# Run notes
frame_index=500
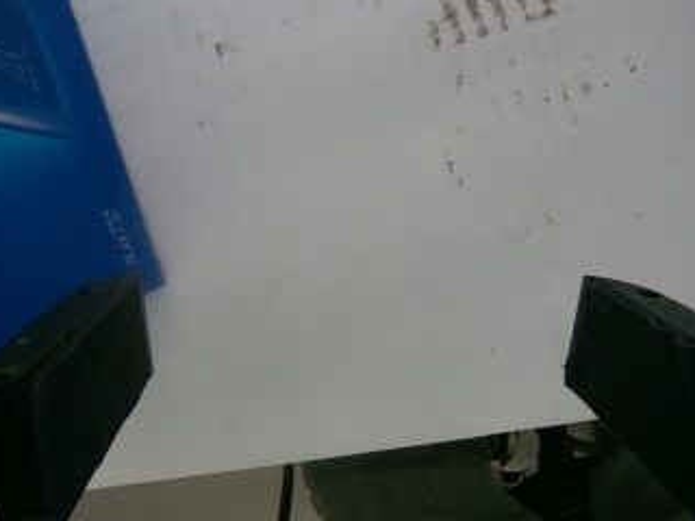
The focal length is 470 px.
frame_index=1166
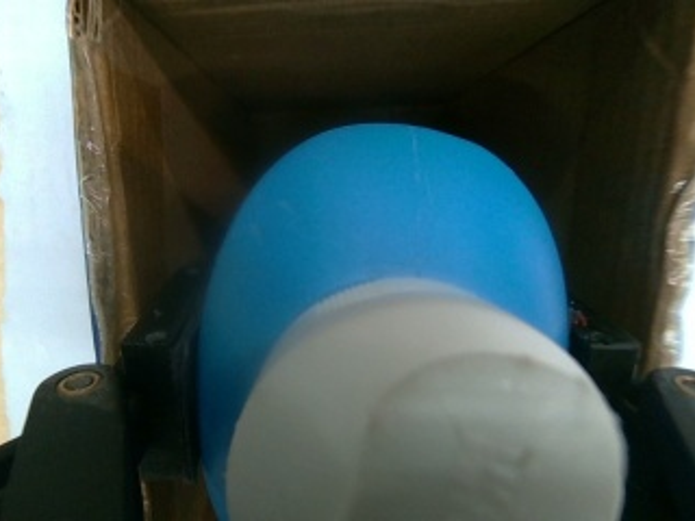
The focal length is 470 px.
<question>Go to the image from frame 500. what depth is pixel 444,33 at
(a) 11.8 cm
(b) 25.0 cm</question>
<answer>b</answer>
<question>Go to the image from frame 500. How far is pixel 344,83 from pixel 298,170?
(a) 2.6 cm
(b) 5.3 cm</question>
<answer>b</answer>
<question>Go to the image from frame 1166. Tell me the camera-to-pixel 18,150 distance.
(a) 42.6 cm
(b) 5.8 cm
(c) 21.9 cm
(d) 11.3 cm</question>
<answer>c</answer>
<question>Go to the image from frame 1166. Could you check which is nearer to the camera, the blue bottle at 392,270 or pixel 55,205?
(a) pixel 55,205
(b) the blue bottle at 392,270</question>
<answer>b</answer>
